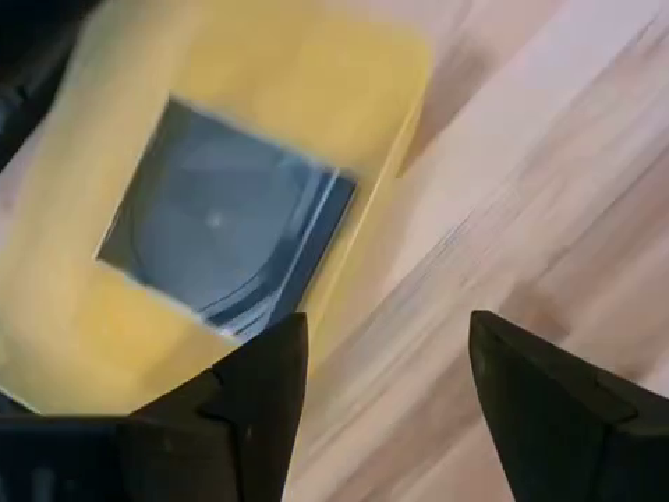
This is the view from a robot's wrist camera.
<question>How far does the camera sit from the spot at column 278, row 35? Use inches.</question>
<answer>11.8 in</answer>
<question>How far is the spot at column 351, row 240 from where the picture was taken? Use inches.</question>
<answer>11.0 in</answer>
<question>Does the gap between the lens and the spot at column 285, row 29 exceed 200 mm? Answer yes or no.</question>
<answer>yes</answer>
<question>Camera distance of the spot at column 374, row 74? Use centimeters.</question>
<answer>28.5 cm</answer>
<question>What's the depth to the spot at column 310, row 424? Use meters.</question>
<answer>0.282 m</answer>
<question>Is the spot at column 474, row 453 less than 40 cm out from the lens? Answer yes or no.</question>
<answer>yes</answer>
